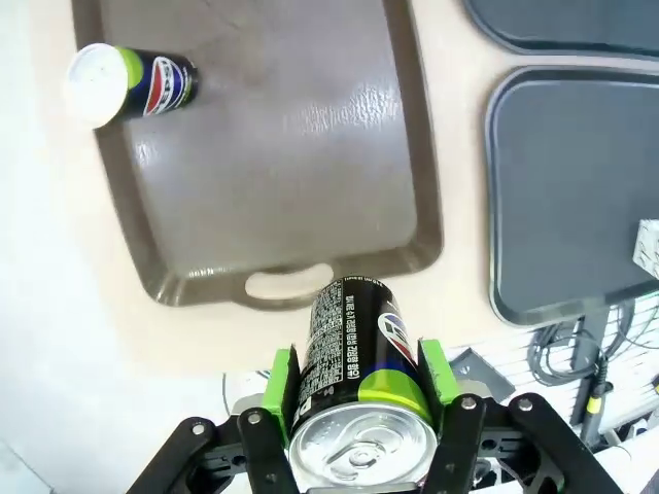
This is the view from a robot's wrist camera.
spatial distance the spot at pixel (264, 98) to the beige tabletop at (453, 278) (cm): 24.2
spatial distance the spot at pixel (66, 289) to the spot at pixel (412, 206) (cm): 41.2
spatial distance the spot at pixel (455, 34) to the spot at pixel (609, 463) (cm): 98.0
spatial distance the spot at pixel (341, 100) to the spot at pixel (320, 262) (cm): 14.7
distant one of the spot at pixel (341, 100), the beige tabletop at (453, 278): beige tabletop at (453, 278)
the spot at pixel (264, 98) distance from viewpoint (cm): 28.8
